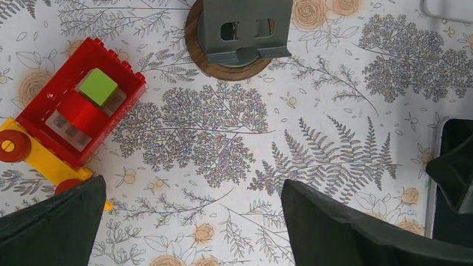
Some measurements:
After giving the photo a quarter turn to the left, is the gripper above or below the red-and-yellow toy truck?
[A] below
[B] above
[B] above
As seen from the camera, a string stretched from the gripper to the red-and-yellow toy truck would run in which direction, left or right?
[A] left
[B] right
[A] left
